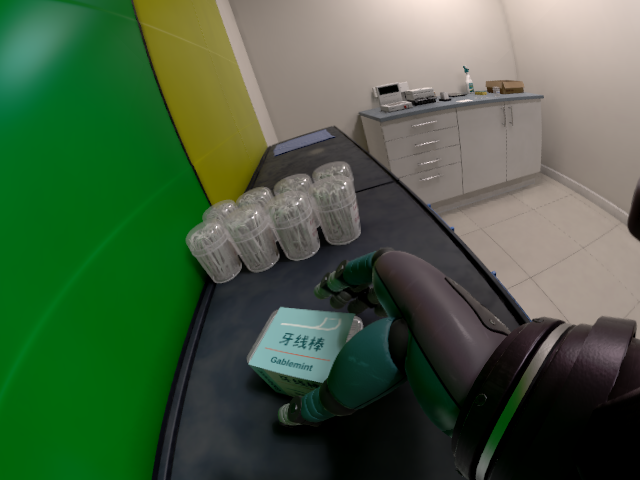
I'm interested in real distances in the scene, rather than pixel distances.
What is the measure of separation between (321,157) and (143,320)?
65.6cm

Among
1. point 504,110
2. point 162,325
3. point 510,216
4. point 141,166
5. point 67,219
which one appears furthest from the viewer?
point 510,216

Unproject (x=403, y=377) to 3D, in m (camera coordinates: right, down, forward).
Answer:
(0.032, 0.053, 0.087)

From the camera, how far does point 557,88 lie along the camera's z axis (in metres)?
1.391

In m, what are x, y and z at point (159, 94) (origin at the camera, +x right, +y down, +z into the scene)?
(-0.271, -0.246, 0.335)

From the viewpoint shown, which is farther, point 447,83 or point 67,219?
point 447,83

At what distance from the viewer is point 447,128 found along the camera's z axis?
1.618m

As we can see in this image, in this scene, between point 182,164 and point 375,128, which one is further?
point 375,128

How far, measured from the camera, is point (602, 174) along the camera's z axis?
1.234 metres

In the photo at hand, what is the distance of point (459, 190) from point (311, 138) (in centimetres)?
143.5

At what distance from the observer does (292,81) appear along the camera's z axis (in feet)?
6.156

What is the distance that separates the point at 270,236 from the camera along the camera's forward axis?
345 mm

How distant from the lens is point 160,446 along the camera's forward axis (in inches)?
6.37

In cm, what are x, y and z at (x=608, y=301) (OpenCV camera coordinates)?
(166.7, 35.5, 80.3)

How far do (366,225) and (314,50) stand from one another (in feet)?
6.764

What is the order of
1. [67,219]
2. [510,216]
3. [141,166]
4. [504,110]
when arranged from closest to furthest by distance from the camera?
[67,219] < [141,166] < [504,110] < [510,216]

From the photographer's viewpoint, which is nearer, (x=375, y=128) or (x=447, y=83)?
(x=375, y=128)

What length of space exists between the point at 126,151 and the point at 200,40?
59.7 centimetres

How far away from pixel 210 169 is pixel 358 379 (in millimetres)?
513

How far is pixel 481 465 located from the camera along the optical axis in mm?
39

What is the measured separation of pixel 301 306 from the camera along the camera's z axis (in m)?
0.275

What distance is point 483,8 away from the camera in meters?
1.472

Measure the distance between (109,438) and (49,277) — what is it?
0.135 metres
